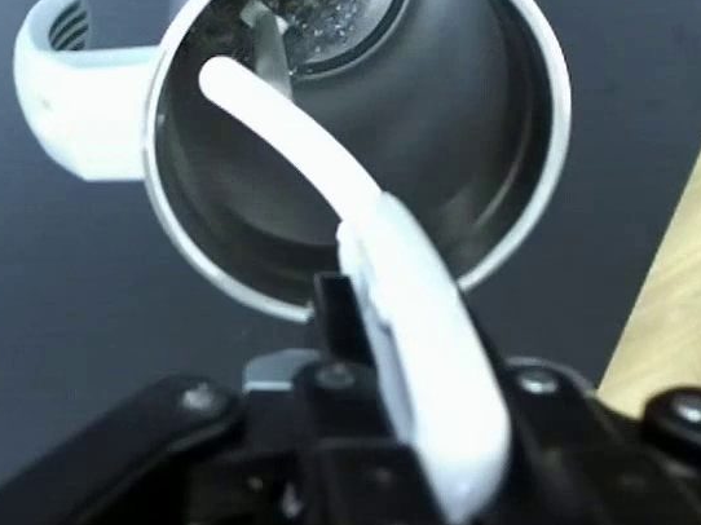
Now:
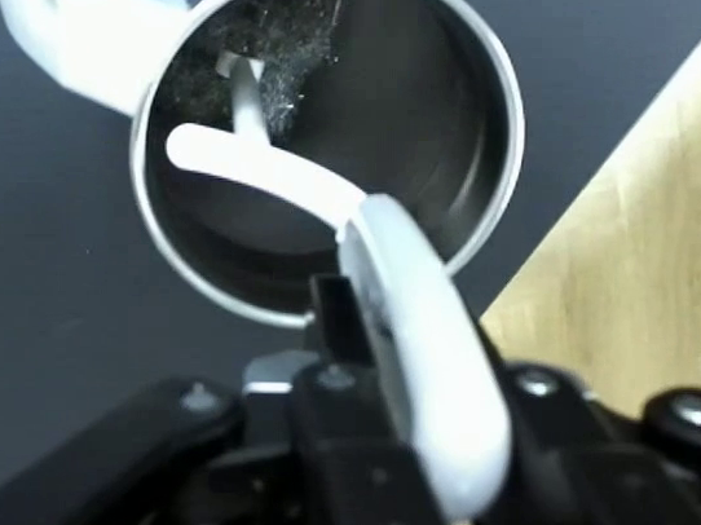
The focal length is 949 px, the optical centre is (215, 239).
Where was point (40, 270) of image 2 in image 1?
[197, 297]
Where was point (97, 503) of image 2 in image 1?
on the gripper
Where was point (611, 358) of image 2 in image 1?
out of view
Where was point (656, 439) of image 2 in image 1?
on the gripper
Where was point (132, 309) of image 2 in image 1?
hidden
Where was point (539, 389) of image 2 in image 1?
on the gripper
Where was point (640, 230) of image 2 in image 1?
out of view
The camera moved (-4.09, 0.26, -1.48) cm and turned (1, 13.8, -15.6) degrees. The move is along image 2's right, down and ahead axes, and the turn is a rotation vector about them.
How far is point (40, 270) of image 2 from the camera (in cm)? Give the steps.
Match in image 1: (197, 297)
Lens distortion: small
Corrected for the turn = (197, 297) rotated by (-1, -13.8, 15.6) degrees = (-53, 277)
Disparity in x = -53 - 40 = -93 px
Pixels from centre = -53 - 215 = -268 px
Depth = (focal length * move right - pixels from centre * move ahead) / disparity = (949 * (-4.09) - (-268) * (-1.48)) / (-93) = (-3881.41 - 396.64) / (-93) = -4278.05 / (-93) = 46.0 cm
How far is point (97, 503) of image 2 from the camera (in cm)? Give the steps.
Match in image 1: it moves with the camera, so can't triangulate
Depth by eye ≈ 10.0 cm
